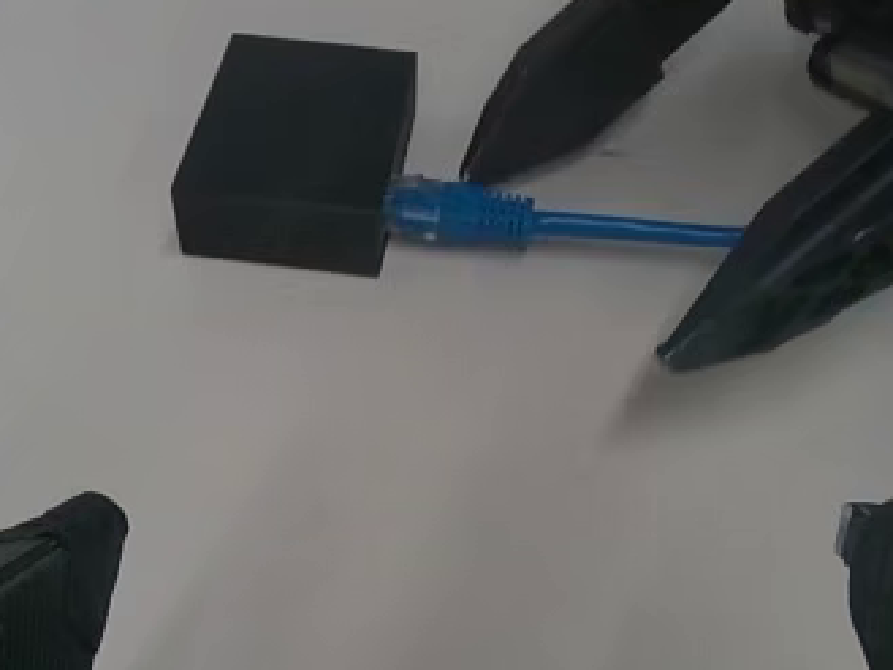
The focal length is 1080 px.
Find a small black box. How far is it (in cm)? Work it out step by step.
Location: (297, 150)
Endpoints: (191, 140), (399, 165)
Apparent span = sqrt((399 - 191)**2 + (165 - 140)**2) = 209 px
Actual span ~ 4.4 cm
Distance from the camera = focal length * actual span / apparent span = 1080 * 4.4 / 209 = 22.7 cm
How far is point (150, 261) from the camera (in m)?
0.228
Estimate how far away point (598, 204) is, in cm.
23.8
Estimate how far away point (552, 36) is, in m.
0.226
